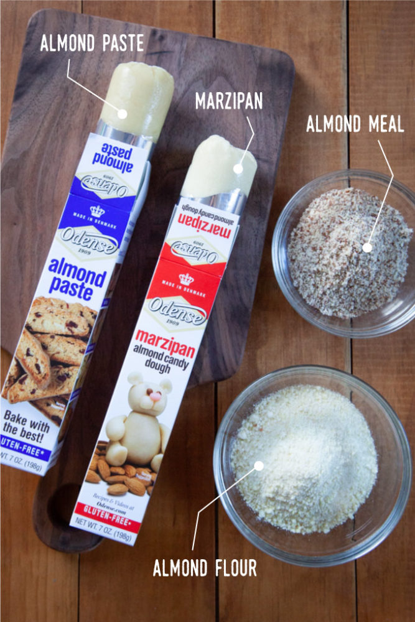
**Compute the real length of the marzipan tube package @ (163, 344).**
About 23.0cm

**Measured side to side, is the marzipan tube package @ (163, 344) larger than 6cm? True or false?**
False

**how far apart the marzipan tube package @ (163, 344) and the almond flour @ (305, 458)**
About 10.4cm

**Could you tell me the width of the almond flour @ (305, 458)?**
About 8.6cm

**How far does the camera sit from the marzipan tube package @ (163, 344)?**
About 46.7cm

